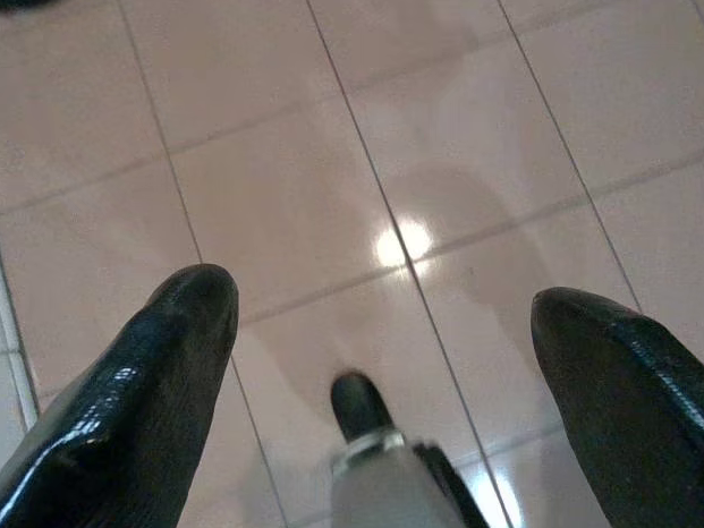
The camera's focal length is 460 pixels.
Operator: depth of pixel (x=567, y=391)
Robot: Approximately 0.088 m
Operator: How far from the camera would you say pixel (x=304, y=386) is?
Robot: Approximately 0.649 m
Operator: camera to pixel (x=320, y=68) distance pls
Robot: Approximately 0.728 m
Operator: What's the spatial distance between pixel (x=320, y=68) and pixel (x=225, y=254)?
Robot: Approximately 0.329 m
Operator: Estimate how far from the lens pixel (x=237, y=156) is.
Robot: Approximately 0.710 m
